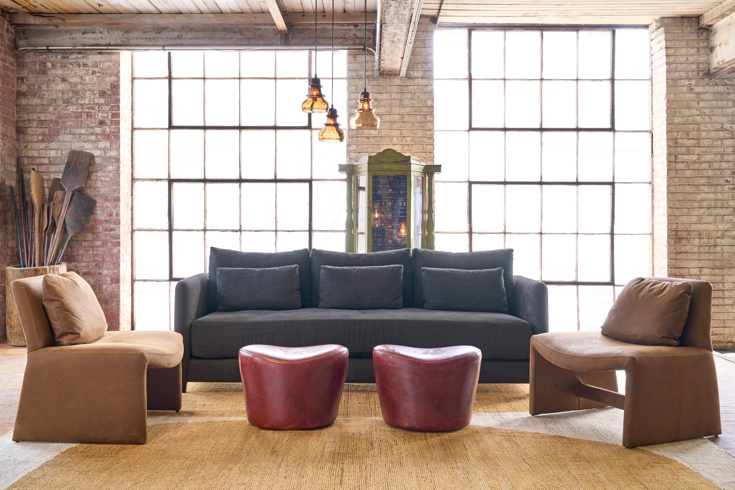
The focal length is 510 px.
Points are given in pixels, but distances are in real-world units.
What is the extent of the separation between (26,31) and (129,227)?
2.33 meters

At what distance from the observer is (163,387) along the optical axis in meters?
3.10

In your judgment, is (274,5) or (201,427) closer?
(201,427)

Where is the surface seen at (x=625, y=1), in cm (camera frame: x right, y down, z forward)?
(256, -242, 505)

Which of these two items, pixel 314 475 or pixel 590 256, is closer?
pixel 314 475

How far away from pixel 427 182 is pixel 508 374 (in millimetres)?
2349

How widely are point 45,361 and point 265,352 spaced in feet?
3.62

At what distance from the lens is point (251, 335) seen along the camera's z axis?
3496 mm

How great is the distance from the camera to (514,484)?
2.16 metres

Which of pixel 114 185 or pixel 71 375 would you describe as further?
pixel 114 185

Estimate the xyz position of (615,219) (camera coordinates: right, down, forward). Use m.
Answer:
(2.81, -0.28, 5.75)

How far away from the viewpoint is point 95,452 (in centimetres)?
250

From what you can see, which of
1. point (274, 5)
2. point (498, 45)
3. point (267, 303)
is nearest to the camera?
point (267, 303)

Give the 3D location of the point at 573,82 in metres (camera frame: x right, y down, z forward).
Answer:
(2.33, -1.83, 5.74)

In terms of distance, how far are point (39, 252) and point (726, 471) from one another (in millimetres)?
5923

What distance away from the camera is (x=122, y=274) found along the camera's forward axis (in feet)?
18.5

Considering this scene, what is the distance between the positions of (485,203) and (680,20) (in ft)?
9.08

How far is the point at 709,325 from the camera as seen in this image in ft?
8.98

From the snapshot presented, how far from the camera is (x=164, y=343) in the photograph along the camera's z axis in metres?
2.89

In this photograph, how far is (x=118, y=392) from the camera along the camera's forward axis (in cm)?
257

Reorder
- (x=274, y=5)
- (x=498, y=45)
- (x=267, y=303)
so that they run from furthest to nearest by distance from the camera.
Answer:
(x=498, y=45), (x=274, y=5), (x=267, y=303)

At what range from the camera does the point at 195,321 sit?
3553mm

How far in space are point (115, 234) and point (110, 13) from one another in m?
2.40
